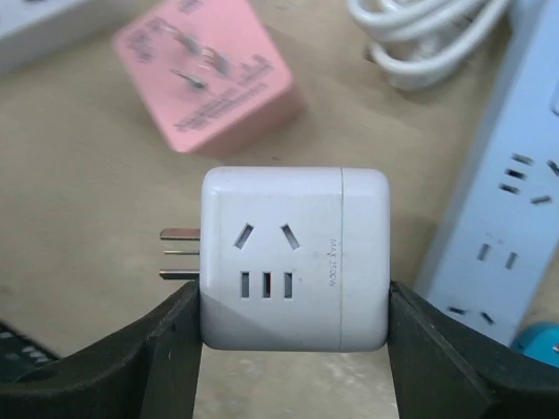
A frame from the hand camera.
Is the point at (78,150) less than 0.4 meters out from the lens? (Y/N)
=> Y.
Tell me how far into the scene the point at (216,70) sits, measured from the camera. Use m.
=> 0.194
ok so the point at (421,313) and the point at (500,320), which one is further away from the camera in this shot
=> point at (500,320)
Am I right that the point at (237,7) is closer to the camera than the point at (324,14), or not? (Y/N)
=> Y.
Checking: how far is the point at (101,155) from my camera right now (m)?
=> 0.271
